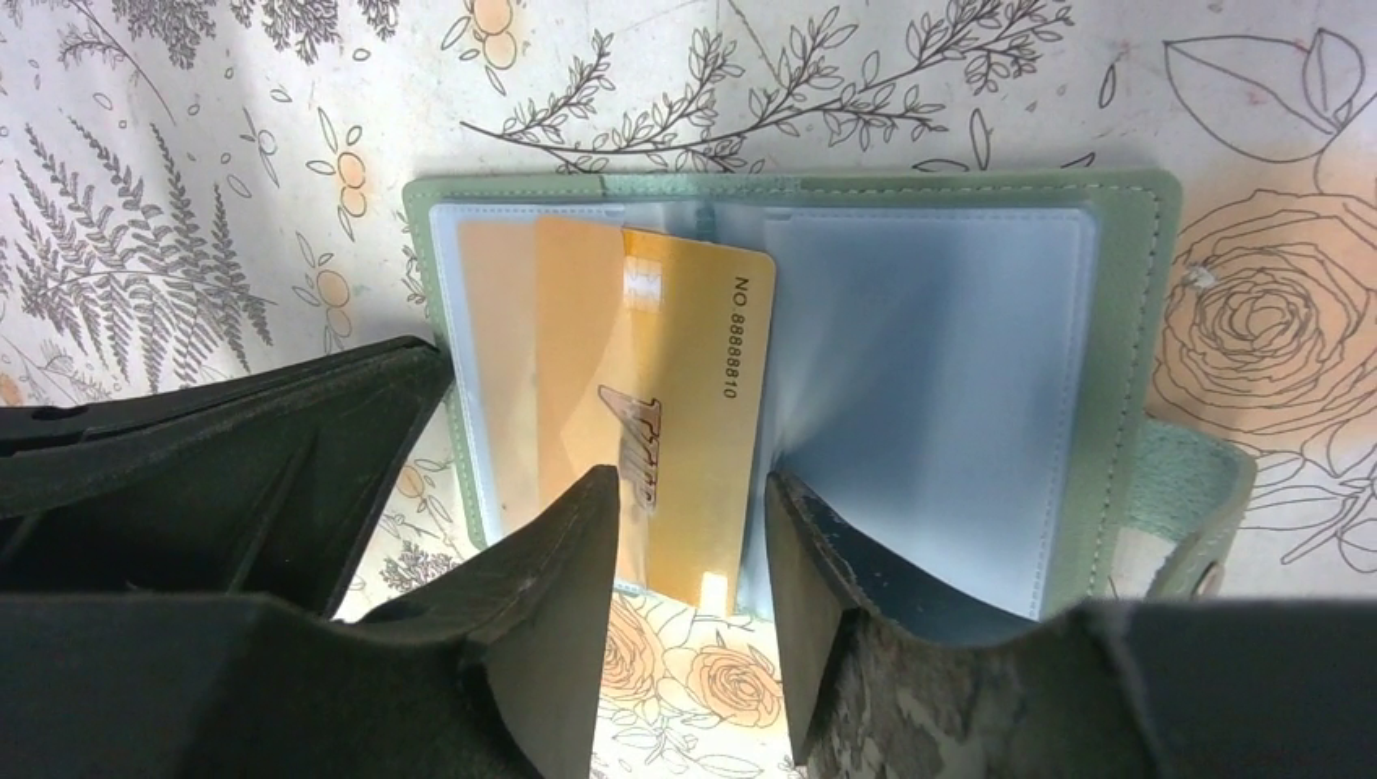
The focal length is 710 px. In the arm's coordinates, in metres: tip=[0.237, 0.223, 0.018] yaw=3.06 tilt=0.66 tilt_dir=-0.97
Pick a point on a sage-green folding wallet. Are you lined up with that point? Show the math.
Sage-green folding wallet: pixel (963, 325)
Where the gripper would land if lowered straight down: (702, 472)
Error right in the picture ~ 0.049 m
Error up in the picture ~ 0.038 m
Picture right, in the arm's axes = (cos(yaw), sin(yaw)) = (cos(3.06), sin(3.06)) = (-0.997, 0.082)
Picture up, in the arm's axes = (-sin(yaw), cos(yaw)) = (-0.082, -0.997)
Move = error right * picture right + error up * picture up = 0.049 * (-0.997, 0.082) + 0.038 * (-0.082, -0.997) = (-0.052, -0.034) m
Goal = tip + move = (0.237, 0.223) + (-0.052, -0.034) = (0.185, 0.189) m
Length of the move = sqrt((-0.052)**2 + (-0.034)**2) = 0.062 m
Lined up (within 0.02 m)? 0.062 >= 0.02, so no
